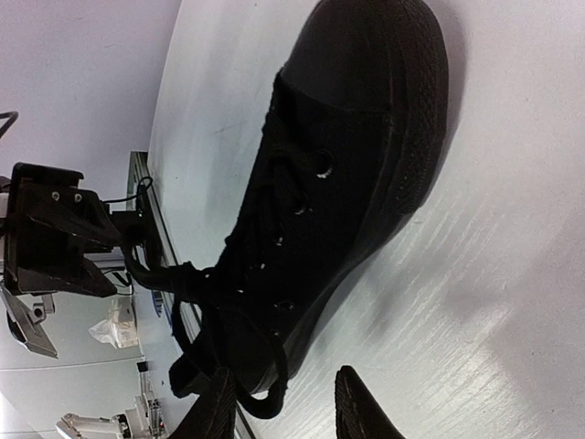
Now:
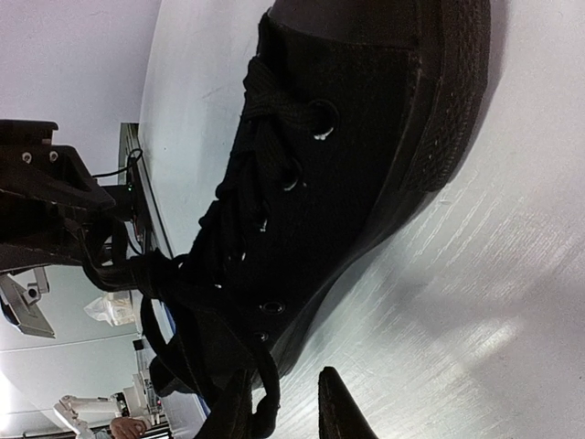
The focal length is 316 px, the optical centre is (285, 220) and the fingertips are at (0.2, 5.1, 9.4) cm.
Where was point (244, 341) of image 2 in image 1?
[263, 333]
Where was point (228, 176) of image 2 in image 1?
[245, 203]
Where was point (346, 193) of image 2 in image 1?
[341, 215]
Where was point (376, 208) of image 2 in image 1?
[363, 226]
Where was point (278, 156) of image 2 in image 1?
[291, 189]
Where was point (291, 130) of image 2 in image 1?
[300, 170]
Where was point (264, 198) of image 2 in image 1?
[280, 220]
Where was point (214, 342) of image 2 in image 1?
[235, 338]
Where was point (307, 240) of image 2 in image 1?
[312, 251]
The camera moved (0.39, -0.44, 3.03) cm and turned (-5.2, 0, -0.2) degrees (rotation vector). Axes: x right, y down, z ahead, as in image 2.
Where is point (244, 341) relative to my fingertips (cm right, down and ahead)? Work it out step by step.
Match in image 1: (263, 333)
Lens distortion: small
Corrected for the turn = (263, 333) rotated by (5.2, 0, 0.2) degrees = (263, 302)
Parallax in y = 302 - 341 = -39 px
Pixels from centre = 302 - 220 = 82 px
Depth = (focal length * move down - pixels from centre * move ahead) / parallax = (316 * (-0.44) - 82 * 3.03) / (-39) = (-139.04 - 248.46) / (-39) = -387.5 / (-39) = 9.9 cm
Right of the camera: about -1.4 cm
Down from the camera: about 4.0 cm
From the fingertips = (right, down, depth) - fingertips = (-1.4, 4.0, 9.9) - (0.2, 5.1, 9.4) = (-1.6, -1.1, 0.5) cm
Between the fingers? maybe
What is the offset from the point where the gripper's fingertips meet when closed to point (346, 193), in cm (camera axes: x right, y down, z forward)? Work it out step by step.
Match in image 1: (341, 215)
Lens distortion: small
Corrected for the turn = (341, 215) rotated by (5.2, 0, 0.2) degrees = (341, 186)
Parallax in y = 186 - 193 = -7 px, too small to triangulate
Depth: about 7.6 cm
Right of the camera = (x - centre x) * depth / focal length = (346 - 285) * 7.6 / 316 = 1.5 cm
Down from the camera = (y - centre y) * depth / focal length = (193 - 220) * 7.6 / 316 = -0.6 cm
From the fingertips = (right, down, depth) - fingertips = (1.5, -0.6, 7.6) - (0.2, 5.1, 9.4) = (1.3, -5.7, -1.8) cm
Between the fingers? no
